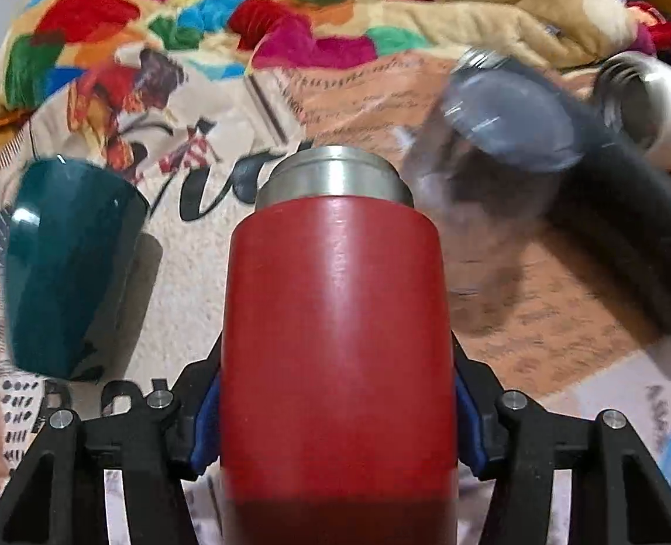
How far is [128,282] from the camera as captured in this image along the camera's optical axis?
166 mm

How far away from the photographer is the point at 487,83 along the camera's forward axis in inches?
4.19

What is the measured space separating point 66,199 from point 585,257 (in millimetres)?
256

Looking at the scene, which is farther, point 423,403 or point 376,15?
point 376,15

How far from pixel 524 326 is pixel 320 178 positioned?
12.7 centimetres

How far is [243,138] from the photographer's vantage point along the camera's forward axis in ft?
1.01

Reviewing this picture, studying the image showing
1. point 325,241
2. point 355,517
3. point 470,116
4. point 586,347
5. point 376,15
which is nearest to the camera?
point 355,517

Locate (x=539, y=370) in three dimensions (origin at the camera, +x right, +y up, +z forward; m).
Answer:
(0.096, -0.049, 0.147)

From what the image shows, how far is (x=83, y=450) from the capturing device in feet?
0.19

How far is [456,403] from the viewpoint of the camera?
0.270 ft

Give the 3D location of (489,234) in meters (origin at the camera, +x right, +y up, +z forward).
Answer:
(0.058, 0.013, 0.126)

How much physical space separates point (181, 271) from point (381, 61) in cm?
32.9

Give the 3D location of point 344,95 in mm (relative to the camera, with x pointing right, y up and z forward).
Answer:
(9, 180, 337)

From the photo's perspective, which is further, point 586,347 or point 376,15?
point 376,15

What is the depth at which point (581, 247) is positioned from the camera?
16.7 cm

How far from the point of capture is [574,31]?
391mm

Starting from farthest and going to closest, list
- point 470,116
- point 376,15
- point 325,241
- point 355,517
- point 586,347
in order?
1. point 376,15
2. point 586,347
3. point 470,116
4. point 325,241
5. point 355,517

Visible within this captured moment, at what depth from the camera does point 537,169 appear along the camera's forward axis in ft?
0.32

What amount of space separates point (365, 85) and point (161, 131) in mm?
211

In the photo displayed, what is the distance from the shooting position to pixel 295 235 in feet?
0.26

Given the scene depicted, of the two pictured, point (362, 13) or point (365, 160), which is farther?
point (362, 13)

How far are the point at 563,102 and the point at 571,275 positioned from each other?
93mm

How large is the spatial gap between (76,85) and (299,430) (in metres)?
0.43
